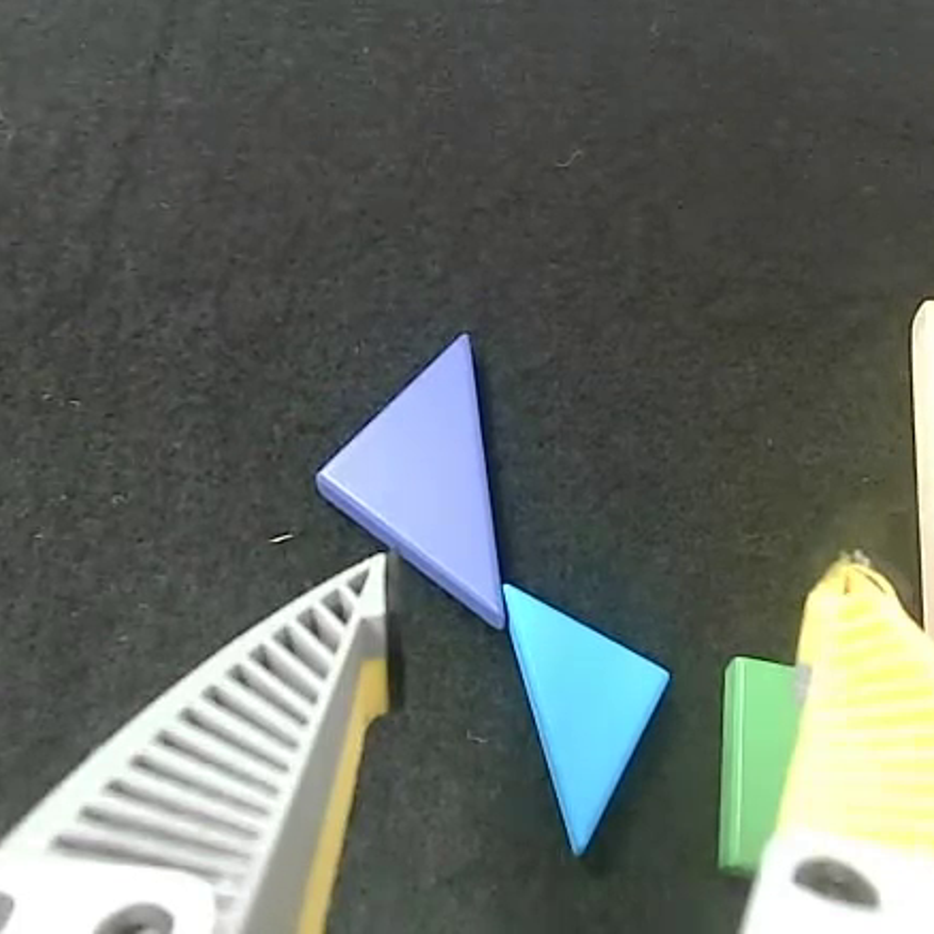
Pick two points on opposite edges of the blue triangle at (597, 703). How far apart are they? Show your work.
Physical size ≈ 2.5 cm
Edge pixels: (533, 722), (669, 683)
Apparent size = sqrt((669 - 533)^2 + (722 - 683)^2) = 141 px
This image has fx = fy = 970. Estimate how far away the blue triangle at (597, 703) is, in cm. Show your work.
Depth = focal length * physical size / apparent size = 970 * 2.5 / 141 = 17.2 cm
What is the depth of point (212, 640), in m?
0.18
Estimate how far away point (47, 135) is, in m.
0.26
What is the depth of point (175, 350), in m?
0.22
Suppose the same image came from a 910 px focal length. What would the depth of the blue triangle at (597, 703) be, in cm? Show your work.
Depth = focal length * physical size / apparent size = 910 * 2.5 / 141 = 16.1 cm
